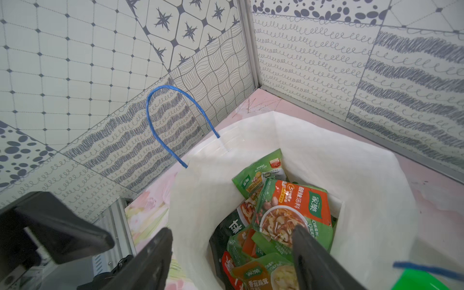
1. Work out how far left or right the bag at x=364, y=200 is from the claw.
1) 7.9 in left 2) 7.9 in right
2
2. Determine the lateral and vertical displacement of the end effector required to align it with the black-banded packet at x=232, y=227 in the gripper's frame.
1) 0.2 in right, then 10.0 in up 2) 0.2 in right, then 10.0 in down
2
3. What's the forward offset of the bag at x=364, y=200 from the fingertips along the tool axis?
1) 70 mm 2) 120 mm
2
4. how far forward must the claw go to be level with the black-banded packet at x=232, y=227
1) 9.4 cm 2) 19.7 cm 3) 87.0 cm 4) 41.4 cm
2
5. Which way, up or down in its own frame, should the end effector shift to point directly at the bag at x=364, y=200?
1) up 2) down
2
